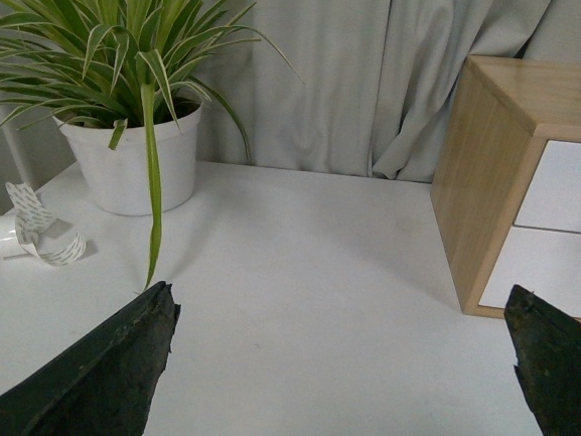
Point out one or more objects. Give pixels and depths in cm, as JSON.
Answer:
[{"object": "tape roll", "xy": [7, 236], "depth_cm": 44.2}]

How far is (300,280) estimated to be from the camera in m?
0.447

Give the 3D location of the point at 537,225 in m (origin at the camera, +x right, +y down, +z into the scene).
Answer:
(0.211, 0.006, 0.337)

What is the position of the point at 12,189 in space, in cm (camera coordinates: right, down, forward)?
(-36.3, -3.7, 52.8)

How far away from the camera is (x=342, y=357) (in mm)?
363

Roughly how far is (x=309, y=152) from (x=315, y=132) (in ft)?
0.128

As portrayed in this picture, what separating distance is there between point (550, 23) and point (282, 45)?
13.20 inches

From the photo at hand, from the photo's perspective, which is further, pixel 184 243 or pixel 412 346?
pixel 184 243

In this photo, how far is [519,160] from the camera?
0.318 meters

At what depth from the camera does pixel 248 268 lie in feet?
1.509

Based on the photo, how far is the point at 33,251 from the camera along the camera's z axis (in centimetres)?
44.2

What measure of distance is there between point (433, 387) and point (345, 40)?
17.07 inches

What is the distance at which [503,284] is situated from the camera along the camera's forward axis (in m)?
0.379

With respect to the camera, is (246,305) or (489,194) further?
(246,305)

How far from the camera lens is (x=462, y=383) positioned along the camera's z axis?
34.4 cm

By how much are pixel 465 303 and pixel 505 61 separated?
304mm

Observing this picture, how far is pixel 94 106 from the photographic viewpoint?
1.416 ft

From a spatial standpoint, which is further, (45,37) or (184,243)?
(184,243)
